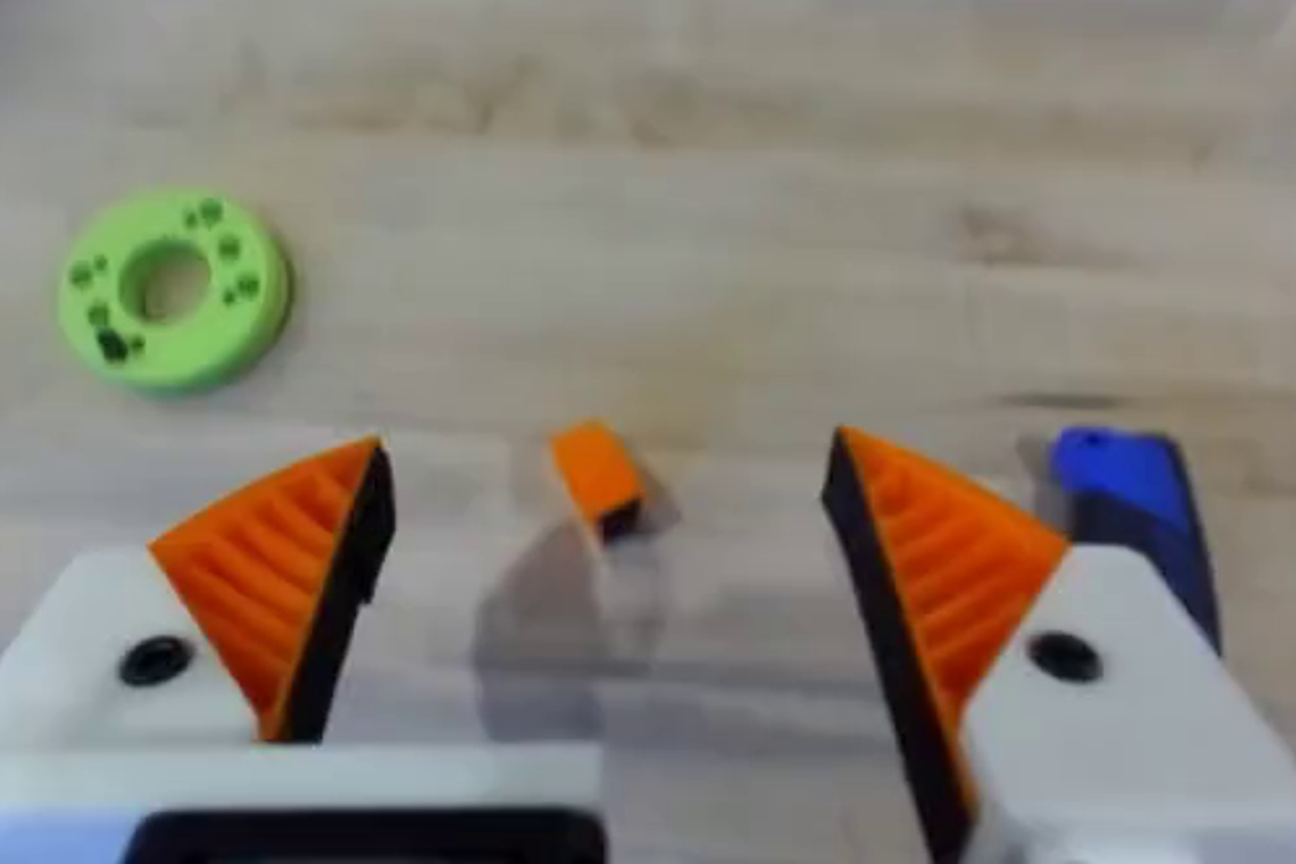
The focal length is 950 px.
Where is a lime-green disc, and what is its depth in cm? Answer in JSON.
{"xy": [186, 352], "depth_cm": 37.8}
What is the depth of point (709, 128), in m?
0.422
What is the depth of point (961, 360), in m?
0.389
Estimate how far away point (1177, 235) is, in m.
0.401
